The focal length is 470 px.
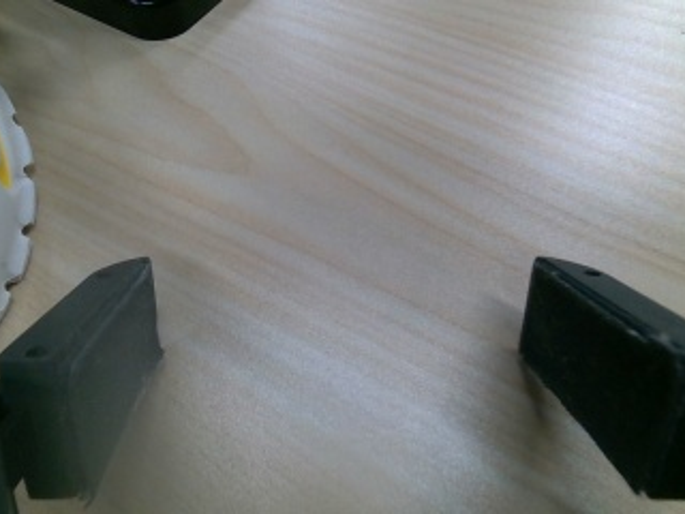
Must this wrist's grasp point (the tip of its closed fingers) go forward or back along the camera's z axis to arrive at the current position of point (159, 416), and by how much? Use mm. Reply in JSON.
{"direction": "back", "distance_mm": 20}

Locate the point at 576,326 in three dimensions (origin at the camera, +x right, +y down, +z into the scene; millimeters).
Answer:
(38, 11, 79)

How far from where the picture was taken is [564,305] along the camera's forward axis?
0.082 metres

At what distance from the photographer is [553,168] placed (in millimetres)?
132

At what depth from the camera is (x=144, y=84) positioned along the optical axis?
0.451ft

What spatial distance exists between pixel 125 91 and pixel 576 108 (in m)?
0.135

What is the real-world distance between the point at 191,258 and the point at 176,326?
18 millimetres

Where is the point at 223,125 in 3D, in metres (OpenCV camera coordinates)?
(-0.034, -0.038, 0.132)

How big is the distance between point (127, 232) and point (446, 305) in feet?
0.262

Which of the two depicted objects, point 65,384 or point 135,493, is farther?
point 135,493

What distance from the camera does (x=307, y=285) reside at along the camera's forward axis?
10.9 cm

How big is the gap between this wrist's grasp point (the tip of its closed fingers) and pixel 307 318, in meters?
0.012

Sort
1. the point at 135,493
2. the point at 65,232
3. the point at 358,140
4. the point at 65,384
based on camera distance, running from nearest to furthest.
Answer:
the point at 65,384, the point at 135,493, the point at 65,232, the point at 358,140

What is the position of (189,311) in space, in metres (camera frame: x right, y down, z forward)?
(-0.035, 0.013, 0.104)

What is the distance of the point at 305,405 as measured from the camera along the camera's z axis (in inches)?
3.80

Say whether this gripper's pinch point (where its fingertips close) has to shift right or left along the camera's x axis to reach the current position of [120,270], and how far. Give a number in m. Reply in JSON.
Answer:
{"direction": "left", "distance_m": 0.038}

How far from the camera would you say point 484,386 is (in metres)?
0.102

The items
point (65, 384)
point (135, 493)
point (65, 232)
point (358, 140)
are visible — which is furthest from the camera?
point (358, 140)

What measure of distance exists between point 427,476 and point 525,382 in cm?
3.0

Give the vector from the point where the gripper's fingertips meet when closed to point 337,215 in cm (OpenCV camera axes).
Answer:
(0.0, -1.7, 0.7)

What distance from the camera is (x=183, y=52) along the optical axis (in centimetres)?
14.5

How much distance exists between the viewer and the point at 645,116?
14.4 cm

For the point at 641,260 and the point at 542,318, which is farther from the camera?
the point at 641,260

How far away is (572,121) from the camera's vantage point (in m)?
0.141

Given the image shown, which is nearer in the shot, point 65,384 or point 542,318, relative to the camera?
point 65,384

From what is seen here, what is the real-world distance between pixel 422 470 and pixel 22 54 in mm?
168

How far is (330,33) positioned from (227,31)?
0.112 feet
